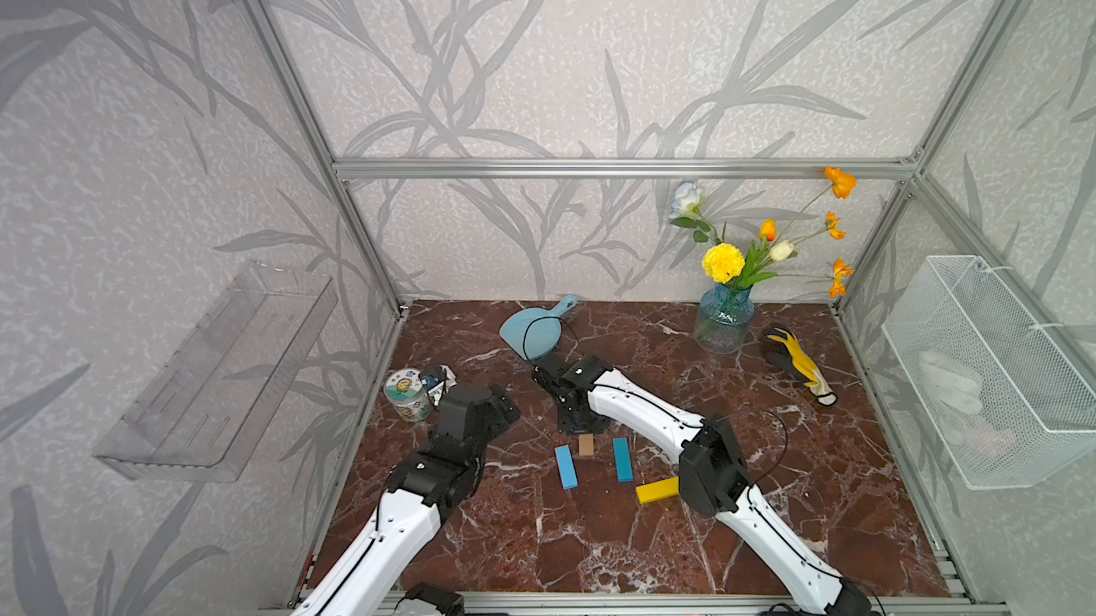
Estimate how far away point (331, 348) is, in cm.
100.0
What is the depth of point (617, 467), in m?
0.938
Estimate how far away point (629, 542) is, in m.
0.851
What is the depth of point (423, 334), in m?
1.175
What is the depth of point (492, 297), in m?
1.272
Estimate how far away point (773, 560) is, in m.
0.657
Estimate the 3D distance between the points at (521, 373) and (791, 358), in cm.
62.2
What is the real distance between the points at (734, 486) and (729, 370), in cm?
46.2
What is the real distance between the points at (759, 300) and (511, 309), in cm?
66.8
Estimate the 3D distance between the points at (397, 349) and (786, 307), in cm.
100.0
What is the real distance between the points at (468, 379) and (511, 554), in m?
0.418
